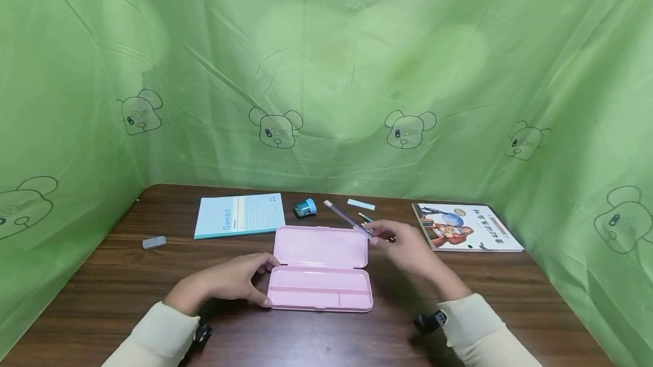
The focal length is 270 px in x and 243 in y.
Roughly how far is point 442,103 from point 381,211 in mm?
338

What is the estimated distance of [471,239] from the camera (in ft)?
2.251

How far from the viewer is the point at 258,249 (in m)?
0.611

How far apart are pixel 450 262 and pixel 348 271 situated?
252 mm

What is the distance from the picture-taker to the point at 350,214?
2.398 feet

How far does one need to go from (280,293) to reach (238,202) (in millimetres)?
300

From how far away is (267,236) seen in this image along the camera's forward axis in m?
0.650

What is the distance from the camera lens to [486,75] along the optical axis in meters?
0.574

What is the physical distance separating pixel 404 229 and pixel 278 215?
337 mm

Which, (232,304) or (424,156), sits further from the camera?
(424,156)

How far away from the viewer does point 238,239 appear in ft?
2.064

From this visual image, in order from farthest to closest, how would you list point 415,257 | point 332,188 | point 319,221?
point 332,188 → point 319,221 → point 415,257

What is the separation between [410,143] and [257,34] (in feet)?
1.434

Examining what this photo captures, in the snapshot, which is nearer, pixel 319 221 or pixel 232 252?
pixel 232 252

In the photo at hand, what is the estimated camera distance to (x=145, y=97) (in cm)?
57.9

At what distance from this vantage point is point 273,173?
28.62 inches

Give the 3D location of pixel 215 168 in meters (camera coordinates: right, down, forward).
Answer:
(-0.297, -0.046, 0.716)

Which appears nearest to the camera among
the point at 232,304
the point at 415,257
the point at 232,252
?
the point at 415,257

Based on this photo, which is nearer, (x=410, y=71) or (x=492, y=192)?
(x=410, y=71)

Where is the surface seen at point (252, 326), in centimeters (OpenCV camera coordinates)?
(-13.0, 27.9, 48.4)

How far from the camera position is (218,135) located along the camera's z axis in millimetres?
642

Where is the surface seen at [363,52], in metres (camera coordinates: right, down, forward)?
(0.071, -0.278, 0.510)

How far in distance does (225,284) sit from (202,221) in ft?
0.909
